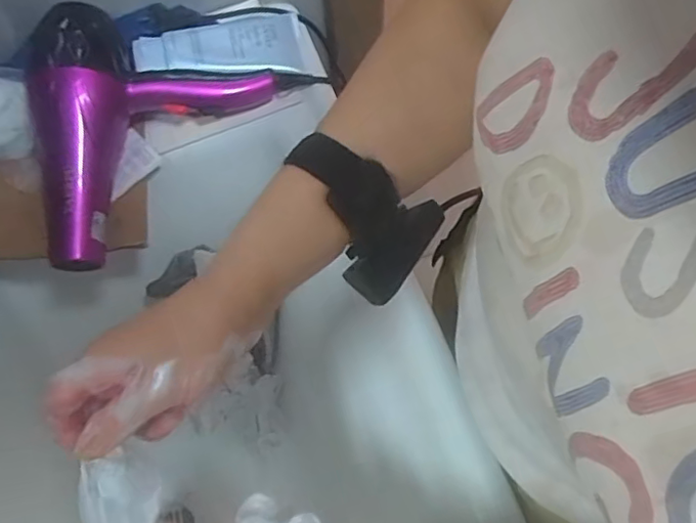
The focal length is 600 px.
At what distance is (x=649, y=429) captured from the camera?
0.155 metres

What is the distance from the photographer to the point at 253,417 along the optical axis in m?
0.586

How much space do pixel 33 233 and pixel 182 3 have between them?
11.17 inches

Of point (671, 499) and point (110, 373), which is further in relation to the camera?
point (110, 373)

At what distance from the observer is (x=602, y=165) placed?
0.542ft

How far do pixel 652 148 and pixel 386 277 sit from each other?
23.0 cm

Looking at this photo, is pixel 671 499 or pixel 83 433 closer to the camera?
pixel 671 499

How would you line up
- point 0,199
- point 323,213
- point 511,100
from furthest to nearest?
point 0,199, point 323,213, point 511,100

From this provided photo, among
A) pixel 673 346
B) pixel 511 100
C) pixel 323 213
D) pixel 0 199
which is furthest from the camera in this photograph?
pixel 0 199

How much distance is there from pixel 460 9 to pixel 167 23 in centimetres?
40.0

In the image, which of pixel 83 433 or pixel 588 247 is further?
pixel 83 433

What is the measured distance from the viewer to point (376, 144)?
0.324 meters

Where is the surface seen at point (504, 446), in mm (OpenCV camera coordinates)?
(101, 120, 389)

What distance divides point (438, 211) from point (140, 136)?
1.108 ft

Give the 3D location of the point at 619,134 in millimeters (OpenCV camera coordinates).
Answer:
(72, -34, 161)

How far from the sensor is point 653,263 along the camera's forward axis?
155 millimetres

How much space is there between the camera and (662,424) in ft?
0.499

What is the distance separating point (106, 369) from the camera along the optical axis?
0.310 m

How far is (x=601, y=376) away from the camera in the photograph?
6.60 inches

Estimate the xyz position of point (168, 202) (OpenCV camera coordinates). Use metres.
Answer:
(-0.177, -0.058, 0.587)

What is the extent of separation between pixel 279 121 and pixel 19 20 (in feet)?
0.888

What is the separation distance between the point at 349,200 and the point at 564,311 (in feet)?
0.560

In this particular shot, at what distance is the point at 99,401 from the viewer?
330mm
